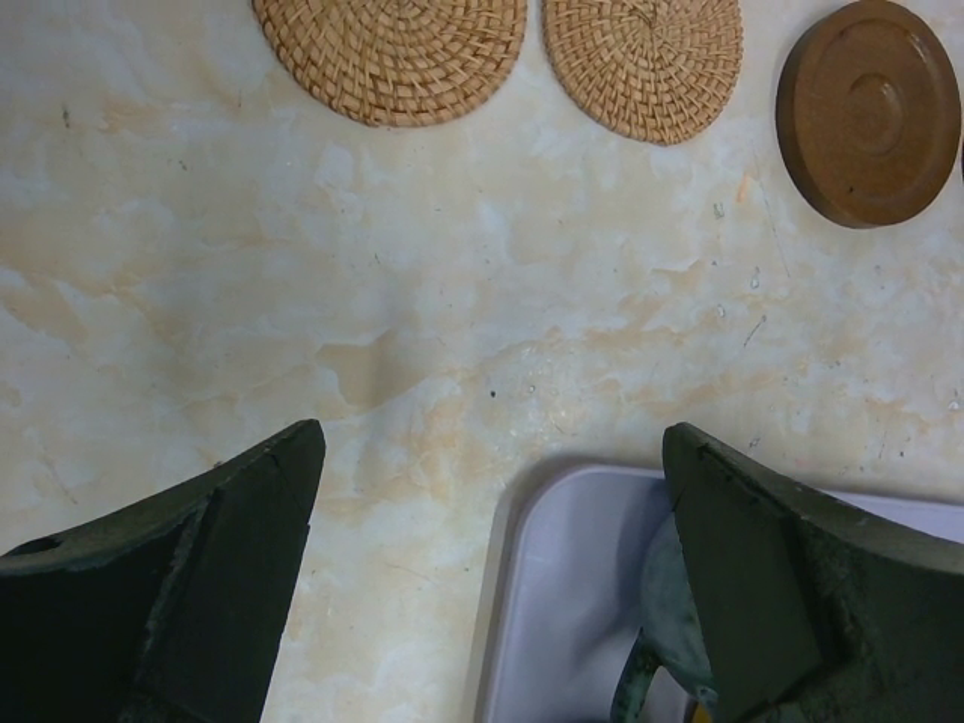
What lateral correction lines the TCP up with the woven tan coaster seen at column 651, row 67? No need to be exact. right by 3 inches
Approach-axis distance from fingertips to the woven tan coaster seen at column 651, row 67, please. No need to be exact. 7 inches
